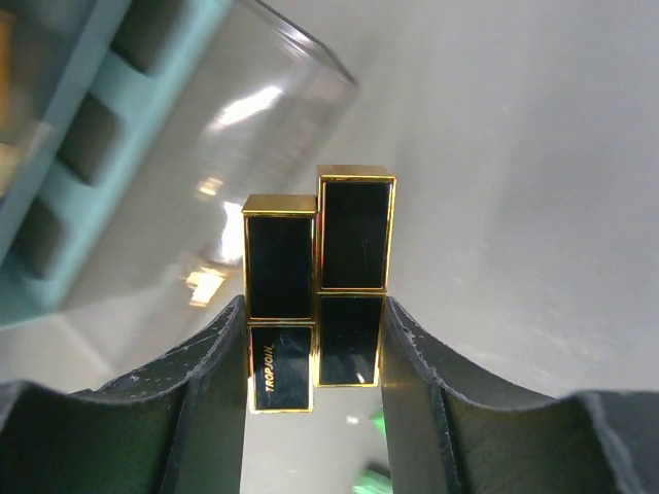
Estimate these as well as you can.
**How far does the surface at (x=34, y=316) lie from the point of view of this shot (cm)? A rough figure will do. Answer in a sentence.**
Along the camera's viewing axis, the surface at (x=34, y=316) is 36 centimeters out.

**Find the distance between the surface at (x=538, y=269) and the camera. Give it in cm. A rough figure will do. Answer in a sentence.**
Along the camera's viewing axis, the surface at (x=538, y=269) is 25 centimeters out.

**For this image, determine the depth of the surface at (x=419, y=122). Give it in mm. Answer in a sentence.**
Along the camera's viewing axis, the surface at (x=419, y=122) is 265 millimeters out.

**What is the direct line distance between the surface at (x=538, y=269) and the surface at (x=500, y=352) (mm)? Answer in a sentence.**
In the real scene, the surface at (x=538, y=269) and the surface at (x=500, y=352) are separated by 59 millimeters, point to point.

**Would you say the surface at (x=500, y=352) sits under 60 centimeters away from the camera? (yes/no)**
yes

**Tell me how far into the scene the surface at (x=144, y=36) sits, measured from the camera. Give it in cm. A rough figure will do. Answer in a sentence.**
The camera sees the surface at (x=144, y=36) at a depth of 32 centimeters.

